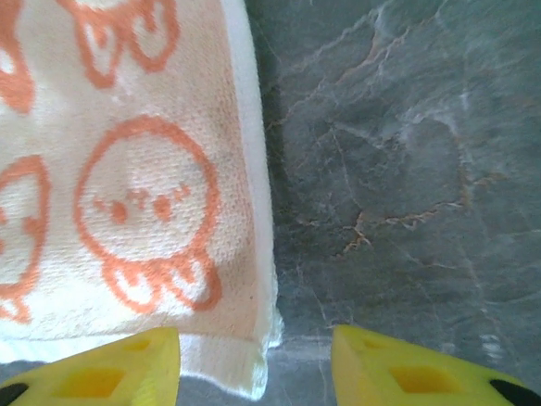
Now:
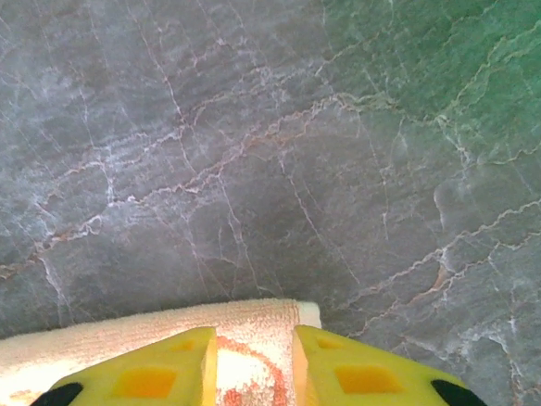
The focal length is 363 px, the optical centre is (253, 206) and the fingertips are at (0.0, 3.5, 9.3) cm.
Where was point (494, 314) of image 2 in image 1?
[441, 88]
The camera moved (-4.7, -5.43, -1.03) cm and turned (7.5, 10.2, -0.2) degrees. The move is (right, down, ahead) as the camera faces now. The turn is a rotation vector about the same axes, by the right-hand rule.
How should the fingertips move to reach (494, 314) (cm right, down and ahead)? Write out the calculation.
In image 1: (441, 88)
Lens distortion: small
Without the rotation = (441, 88) rotated by (-7.5, -10.2, 0.2) degrees = (361, 145)
Shift in y = 145 − 314 = -169 px
Pixels from centre = 145 − 206 = -61 px
Depth = (focal length × move down − pixels from centre × move ahead) / shift = (363 × (-5.43) − (-61) × (-1.03)) / (-169) = (-1971.09 − 62.83) / (-169) = -2033.92 / (-169) = 12.0 cm
Right of the camera = (x − centre x) × depth / focal length = (494 − 253) × 12.0 / 363 = 8.0 cm
Down from the camera = (y − centre y) × depth / focal length = (314 − 206) × 12.0 / 363 = 3.6 cm
From the fingertips = (right, down, depth) − fingertips = (8.0, 3.6, 12.0) − (0.0, 3.5, 9.3) = (8.0, 0.1, 2.7) cm
Between the fingers? no
